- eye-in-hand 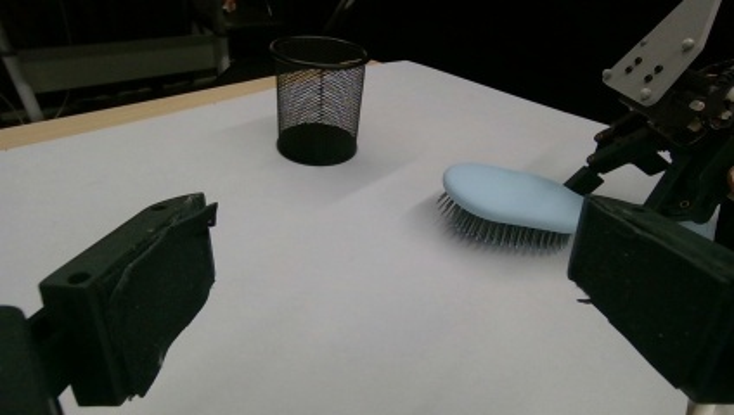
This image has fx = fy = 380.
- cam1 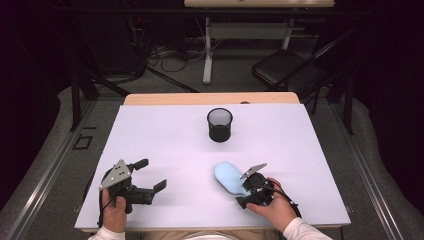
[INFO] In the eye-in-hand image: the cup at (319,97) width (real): 3 inches.
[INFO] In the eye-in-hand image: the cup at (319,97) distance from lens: 13 inches.
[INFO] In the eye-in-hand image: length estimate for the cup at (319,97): 5 inches.
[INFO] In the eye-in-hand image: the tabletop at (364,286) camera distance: 10 inches.
